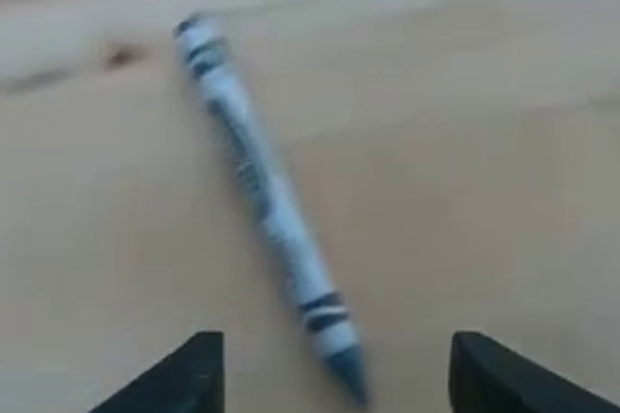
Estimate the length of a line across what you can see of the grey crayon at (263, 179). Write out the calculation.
Actual size ≈ 9.5 cm
Endpoints: (190, 17), (365, 406)
Size in pixels = √((365 − 190)² + (406 − 17)²) = 427 px
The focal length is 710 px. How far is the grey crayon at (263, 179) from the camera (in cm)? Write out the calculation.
Depth = focal length × actual size / size in pixels = 710 × 9.5 / 427 = 15.8 cm
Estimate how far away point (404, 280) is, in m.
0.151
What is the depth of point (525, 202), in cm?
14.9
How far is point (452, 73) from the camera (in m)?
0.154
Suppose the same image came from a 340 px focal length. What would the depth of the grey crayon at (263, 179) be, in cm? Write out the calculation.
Depth = focal length × actual size / size in pixels = 340 × 9.5 / 427 = 7.6 cm
